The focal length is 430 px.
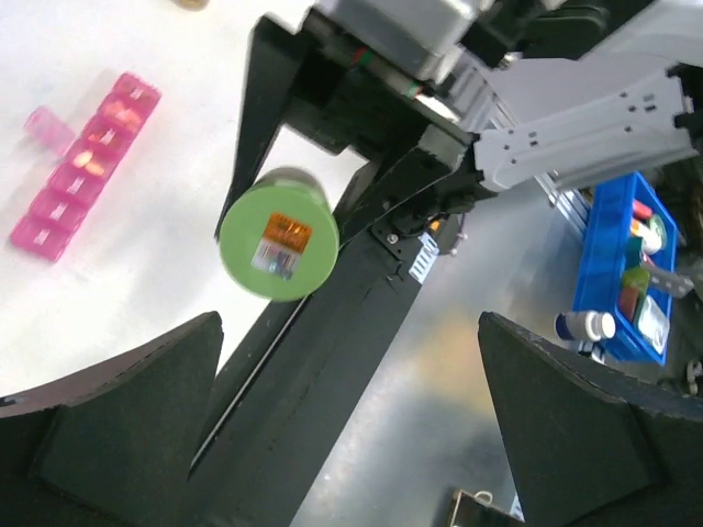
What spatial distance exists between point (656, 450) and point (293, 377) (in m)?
0.46

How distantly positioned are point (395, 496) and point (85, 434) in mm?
551

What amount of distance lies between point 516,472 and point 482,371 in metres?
0.58

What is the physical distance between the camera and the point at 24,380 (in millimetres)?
367

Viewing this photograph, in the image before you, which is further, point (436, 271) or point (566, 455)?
point (436, 271)

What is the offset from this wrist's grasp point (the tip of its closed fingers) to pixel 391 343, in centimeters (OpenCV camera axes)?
(5.2, 8.1, 43.2)

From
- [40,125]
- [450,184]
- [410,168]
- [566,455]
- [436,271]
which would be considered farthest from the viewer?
[436,271]

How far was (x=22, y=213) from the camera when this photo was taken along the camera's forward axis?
38.1 cm

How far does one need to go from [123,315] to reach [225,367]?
0.12 m

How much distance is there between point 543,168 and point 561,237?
1.395 feet

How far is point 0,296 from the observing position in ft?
1.20

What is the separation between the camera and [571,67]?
68.1 cm

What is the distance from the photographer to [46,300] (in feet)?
1.25

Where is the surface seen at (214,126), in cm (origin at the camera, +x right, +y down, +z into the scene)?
(-15.9, -16.4, 48.9)

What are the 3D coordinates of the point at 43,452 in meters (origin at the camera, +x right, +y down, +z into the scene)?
(-0.047, 0.028, 0.064)

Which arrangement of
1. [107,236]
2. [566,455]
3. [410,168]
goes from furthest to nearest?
[107,236]
[410,168]
[566,455]

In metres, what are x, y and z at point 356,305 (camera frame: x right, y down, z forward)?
(0.003, 0.046, 0.557)

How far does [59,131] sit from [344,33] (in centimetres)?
32.9

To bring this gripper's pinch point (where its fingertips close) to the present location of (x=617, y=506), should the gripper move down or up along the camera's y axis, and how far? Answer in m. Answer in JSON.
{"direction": "down", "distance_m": 0.023}

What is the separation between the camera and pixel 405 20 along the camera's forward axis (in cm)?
12.1

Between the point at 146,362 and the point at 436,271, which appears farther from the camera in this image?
the point at 436,271

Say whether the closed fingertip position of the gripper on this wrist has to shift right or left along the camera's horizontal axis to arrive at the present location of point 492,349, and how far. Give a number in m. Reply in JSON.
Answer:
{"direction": "right", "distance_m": 0.045}

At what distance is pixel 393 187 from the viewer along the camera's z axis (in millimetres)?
209

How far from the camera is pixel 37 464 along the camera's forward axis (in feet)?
0.21

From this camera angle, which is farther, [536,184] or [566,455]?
[536,184]

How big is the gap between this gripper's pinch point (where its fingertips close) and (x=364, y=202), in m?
0.09

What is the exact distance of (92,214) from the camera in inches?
16.18
